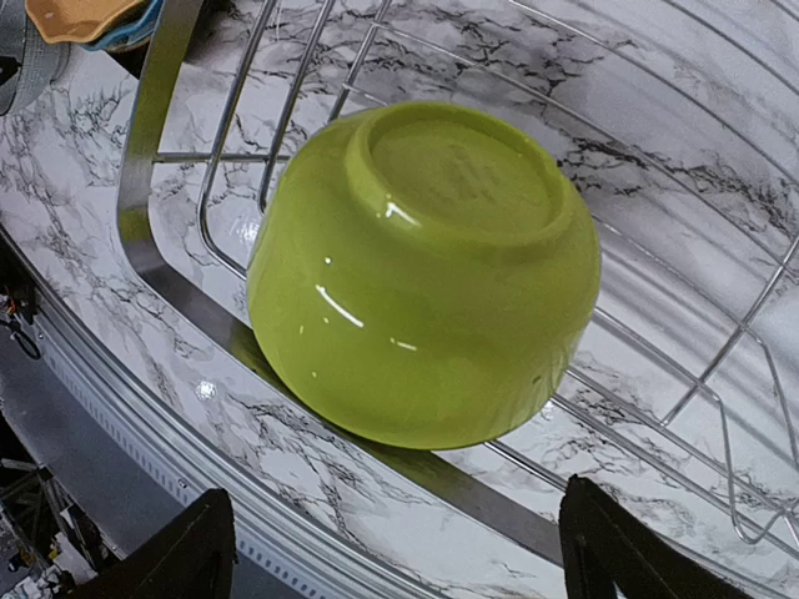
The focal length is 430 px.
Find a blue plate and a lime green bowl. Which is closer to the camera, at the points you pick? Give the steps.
Blue plate: at (134, 31), depth ≈ 17.5 cm
Lime green bowl: at (422, 277), depth ≈ 8.7 cm
Compare the depths: 8.7 < 17.5
Closer: lime green bowl
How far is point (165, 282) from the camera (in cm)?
12.4
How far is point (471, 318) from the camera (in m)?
0.088
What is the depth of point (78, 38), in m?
0.171
